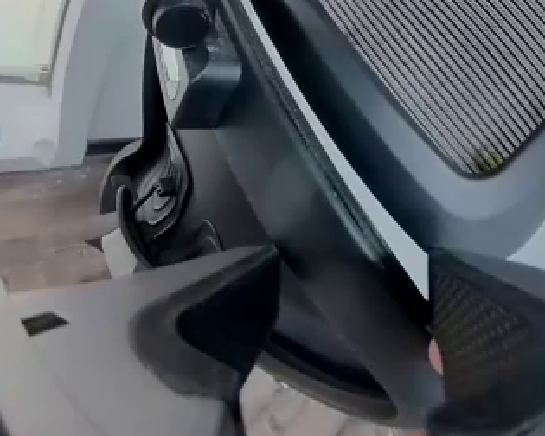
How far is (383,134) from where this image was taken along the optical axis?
0.289 feet

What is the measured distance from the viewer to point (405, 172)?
89 millimetres

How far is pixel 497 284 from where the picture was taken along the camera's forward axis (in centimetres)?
5.3

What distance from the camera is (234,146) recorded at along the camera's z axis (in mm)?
108

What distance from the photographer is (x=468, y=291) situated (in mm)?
60

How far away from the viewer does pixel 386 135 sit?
0.288 feet

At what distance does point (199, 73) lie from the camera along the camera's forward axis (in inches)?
3.71

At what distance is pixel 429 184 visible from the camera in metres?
0.087

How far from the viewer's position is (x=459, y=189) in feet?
0.272
